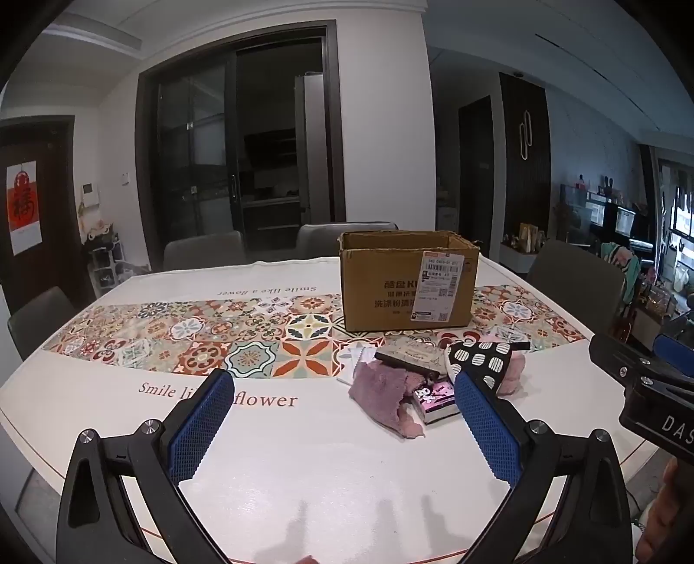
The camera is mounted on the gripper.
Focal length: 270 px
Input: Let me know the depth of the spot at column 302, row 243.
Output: 0.925 m.
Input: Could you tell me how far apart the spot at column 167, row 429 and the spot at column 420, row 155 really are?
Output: 1.758 m.
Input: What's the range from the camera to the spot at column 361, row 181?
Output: 1.537 m.
